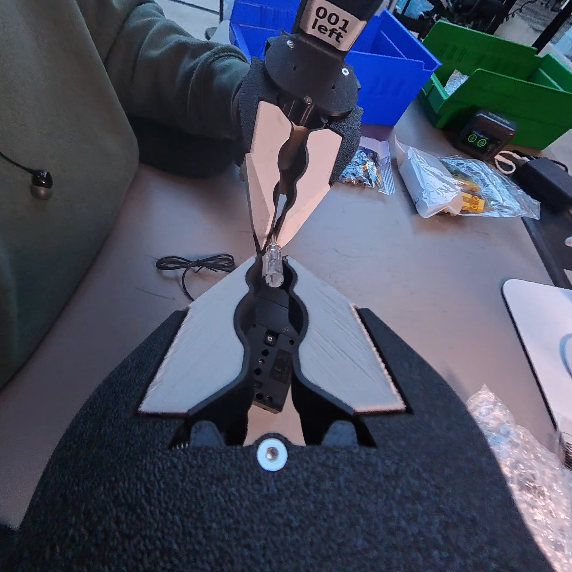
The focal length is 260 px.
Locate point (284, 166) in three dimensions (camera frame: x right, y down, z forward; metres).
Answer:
(-0.001, -0.096, 0.213)

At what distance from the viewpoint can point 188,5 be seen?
7.334 ft

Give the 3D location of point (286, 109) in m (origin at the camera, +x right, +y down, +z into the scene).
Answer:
(0.000, -0.127, 0.190)

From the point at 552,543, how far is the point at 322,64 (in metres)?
0.36

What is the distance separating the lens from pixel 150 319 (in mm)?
231

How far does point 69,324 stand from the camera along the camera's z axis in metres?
0.21

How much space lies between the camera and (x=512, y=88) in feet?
1.53

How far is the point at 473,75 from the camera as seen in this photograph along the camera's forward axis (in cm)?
44.7

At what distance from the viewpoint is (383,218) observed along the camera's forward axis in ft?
1.21

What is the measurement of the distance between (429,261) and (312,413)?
0.33 m

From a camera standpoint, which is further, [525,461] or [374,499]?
[525,461]

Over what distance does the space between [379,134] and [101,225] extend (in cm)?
46.6

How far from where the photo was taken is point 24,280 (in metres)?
0.18

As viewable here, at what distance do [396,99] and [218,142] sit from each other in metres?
0.32

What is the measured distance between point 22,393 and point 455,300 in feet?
1.38

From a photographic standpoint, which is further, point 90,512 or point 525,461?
point 525,461

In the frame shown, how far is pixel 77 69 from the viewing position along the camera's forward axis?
218 millimetres

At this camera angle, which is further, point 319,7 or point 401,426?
point 319,7

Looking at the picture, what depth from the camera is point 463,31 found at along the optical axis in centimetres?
55.6

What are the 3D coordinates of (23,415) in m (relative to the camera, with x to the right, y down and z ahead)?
(-0.185, 0.091, 0.178)

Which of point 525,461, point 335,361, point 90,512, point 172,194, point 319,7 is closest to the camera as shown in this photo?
point 90,512

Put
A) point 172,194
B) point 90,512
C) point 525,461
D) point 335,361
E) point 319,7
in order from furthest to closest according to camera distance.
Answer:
point 172,194 → point 525,461 → point 319,7 → point 335,361 → point 90,512

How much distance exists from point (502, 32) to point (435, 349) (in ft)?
17.69
